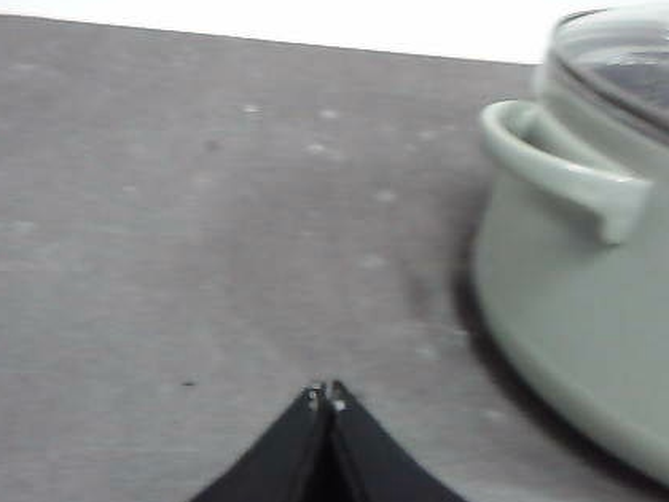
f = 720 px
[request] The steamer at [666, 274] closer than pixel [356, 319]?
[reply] Yes.
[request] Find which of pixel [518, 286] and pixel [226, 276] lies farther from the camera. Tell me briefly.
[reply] Of pixel [518, 286] and pixel [226, 276], the more distant from the viewpoint is pixel [226, 276].
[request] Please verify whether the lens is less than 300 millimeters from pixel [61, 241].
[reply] No.
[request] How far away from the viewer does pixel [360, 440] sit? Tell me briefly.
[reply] Pixel [360, 440] is at a depth of 105 millimeters.
